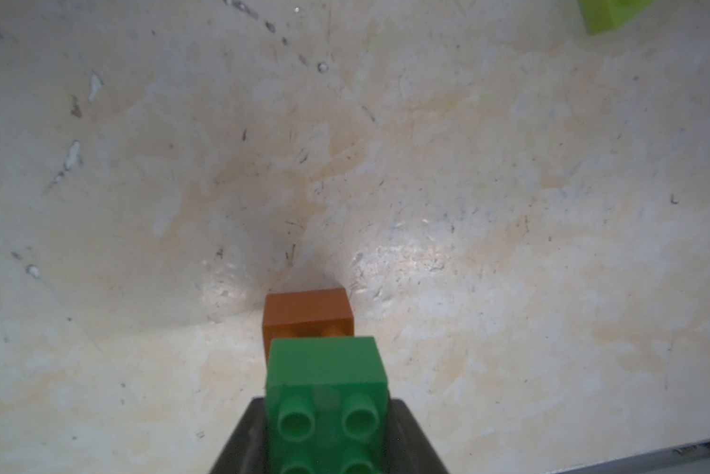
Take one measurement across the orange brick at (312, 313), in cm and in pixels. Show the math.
Physical span ≈ 3.1 cm
Opposite edges: (262, 328), (349, 304)
Apparent span = √((349 − 262)² + (328 − 304)²) = 90 px
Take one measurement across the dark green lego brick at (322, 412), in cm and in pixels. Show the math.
Physical span ≈ 3.0 cm
Opposite edges: (266, 414), (386, 411)
Apparent span = √((386 − 266)² + (414 − 411)²) = 120 px
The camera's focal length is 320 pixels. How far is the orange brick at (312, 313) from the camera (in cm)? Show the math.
Depth = focal length × physical span ÷ apparent span = 320 × 3.1 ÷ 90 = 11.0 cm
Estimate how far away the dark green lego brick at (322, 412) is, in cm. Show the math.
Depth = focal length × physical span ÷ apparent span = 320 × 3.0 ÷ 120 = 8.0 cm
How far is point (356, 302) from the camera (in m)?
0.124
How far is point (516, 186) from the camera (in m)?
0.115
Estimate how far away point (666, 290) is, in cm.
13.6
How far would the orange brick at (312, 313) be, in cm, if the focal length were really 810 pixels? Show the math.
Depth = focal length × physical span ÷ apparent span = 810 × 3.1 ÷ 90 = 27.9 cm
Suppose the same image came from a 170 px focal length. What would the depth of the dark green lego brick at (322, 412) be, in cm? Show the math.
Depth = focal length × physical span ÷ apparent span = 170 × 3.0 ÷ 120 = 4.2 cm
